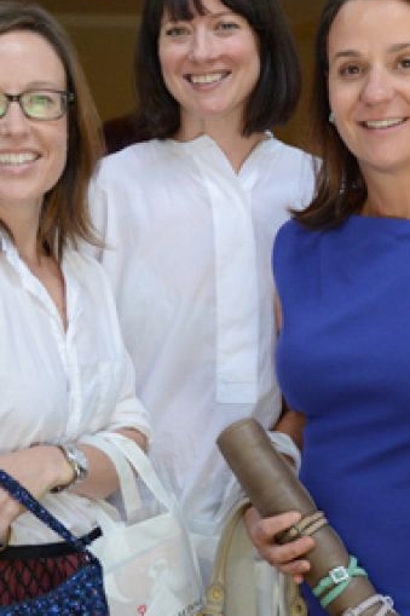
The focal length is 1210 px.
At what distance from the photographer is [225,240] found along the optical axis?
1859 millimetres

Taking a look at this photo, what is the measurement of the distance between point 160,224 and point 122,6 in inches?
280

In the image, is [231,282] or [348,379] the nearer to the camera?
[348,379]

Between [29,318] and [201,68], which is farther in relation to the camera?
[201,68]

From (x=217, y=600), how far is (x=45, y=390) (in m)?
0.35

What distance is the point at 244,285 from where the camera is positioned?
1848 millimetres

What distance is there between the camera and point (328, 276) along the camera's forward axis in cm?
163

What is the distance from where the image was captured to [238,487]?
6.03 ft

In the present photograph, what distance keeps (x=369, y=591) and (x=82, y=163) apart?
704mm

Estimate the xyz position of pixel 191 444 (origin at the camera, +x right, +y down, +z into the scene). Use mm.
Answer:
(-21, 213, 1869)

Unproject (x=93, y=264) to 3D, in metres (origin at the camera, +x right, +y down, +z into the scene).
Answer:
(-0.16, -0.06, 1.72)

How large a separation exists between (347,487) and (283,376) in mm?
185

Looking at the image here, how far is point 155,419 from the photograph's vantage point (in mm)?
1890

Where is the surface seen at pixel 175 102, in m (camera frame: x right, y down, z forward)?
(-0.05, -0.32, 1.98)

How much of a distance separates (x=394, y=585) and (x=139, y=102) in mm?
910

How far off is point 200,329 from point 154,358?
0.29 feet

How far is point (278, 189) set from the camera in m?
1.92

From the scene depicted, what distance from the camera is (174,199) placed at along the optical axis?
6.19 feet

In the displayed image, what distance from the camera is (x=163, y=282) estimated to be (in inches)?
73.7

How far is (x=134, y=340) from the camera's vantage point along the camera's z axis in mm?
1895

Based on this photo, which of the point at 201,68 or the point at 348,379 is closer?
the point at 348,379
